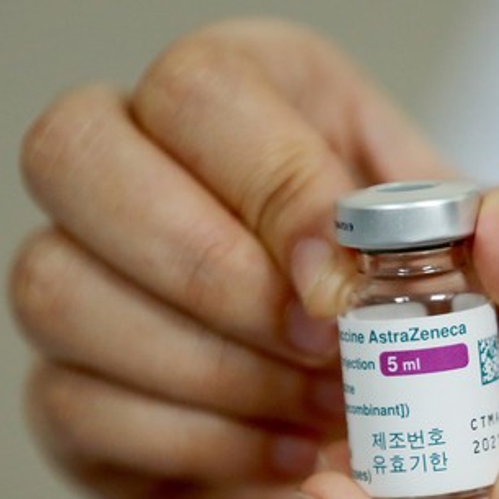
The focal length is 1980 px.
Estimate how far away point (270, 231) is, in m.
0.326
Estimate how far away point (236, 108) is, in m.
0.334
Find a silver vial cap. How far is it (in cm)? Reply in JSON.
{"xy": [406, 215], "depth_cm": 27.8}
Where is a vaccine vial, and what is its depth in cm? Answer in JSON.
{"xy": [419, 346], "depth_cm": 27.9}
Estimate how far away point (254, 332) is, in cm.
33.2
